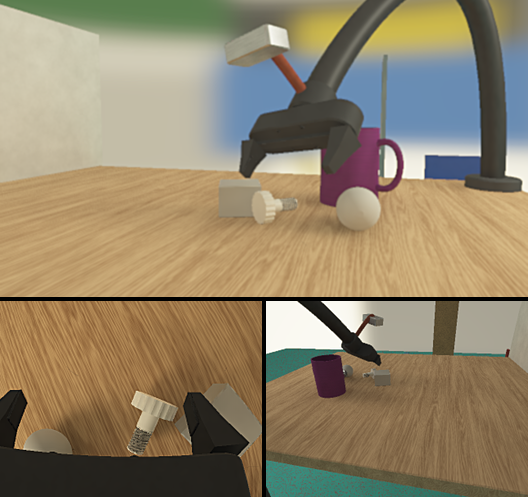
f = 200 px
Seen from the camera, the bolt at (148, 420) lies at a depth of 163mm.
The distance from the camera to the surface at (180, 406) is 186mm.
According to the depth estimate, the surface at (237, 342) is 177mm from the camera.
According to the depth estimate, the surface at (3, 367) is 199mm from the camera.
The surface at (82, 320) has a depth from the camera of 188mm.
